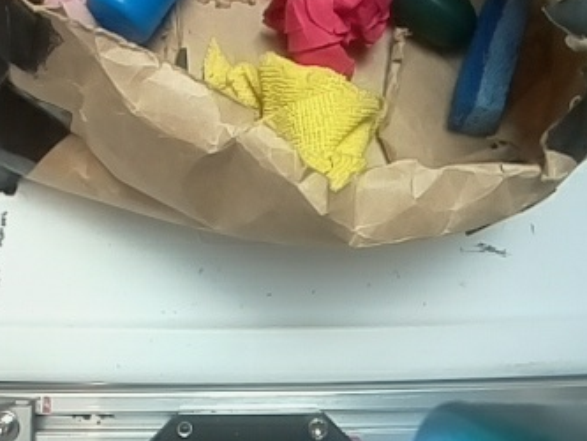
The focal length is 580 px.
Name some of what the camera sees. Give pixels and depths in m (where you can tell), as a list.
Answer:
- brown paper bag [170,145]
- metal rail [344,422]
- white tabletop [170,279]: 0.266 m

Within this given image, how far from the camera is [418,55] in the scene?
0.297 m

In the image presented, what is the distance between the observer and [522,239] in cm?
29.9

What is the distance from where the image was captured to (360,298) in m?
0.281

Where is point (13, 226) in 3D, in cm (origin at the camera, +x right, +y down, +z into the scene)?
(-13.0, 0.2, 25.5)

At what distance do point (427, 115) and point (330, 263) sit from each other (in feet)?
0.278

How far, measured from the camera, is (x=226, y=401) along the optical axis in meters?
0.268

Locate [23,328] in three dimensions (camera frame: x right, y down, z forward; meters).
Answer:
(-0.123, 0.050, 0.251)

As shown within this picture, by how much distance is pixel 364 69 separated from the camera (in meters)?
0.291

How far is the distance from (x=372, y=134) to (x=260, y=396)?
0.129 m

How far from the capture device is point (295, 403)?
27.3 cm

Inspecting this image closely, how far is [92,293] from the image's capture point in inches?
10.19

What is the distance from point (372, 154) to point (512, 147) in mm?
60

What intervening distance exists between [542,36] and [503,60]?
0.021m

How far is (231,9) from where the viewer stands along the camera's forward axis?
285 millimetres
